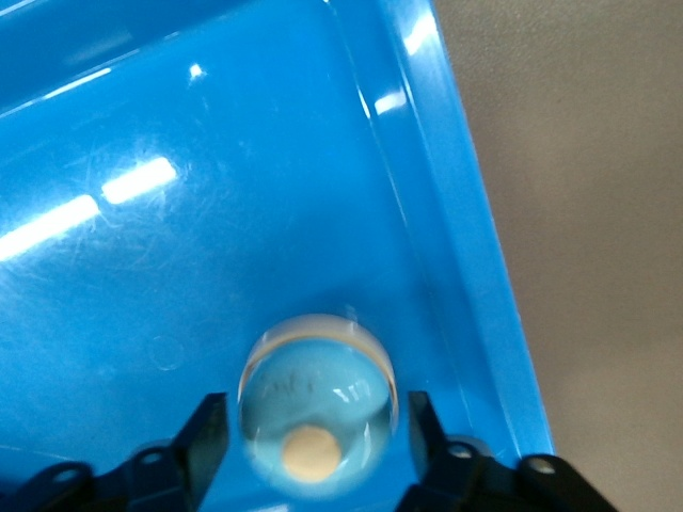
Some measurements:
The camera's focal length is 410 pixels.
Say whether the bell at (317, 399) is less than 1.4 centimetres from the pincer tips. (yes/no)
no
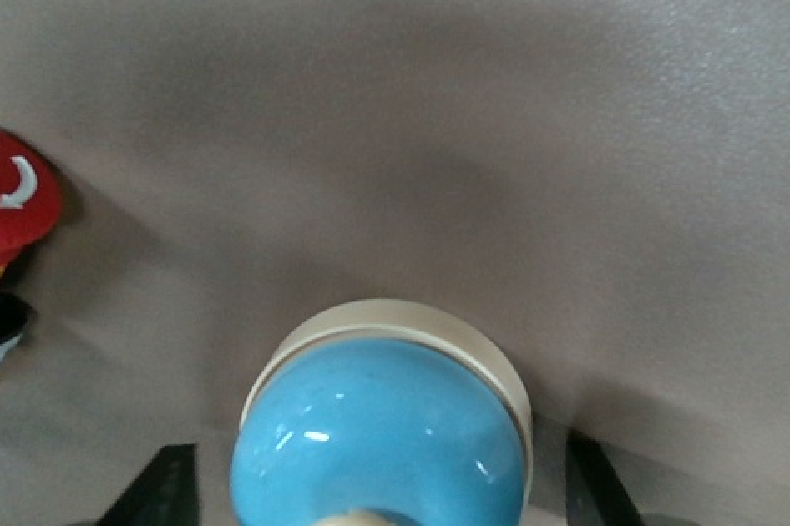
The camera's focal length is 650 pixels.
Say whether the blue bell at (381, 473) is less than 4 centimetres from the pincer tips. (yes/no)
no
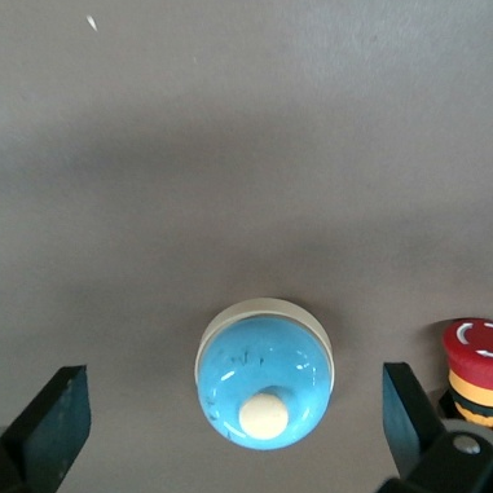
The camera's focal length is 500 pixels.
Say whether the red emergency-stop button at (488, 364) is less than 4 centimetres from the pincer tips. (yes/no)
no
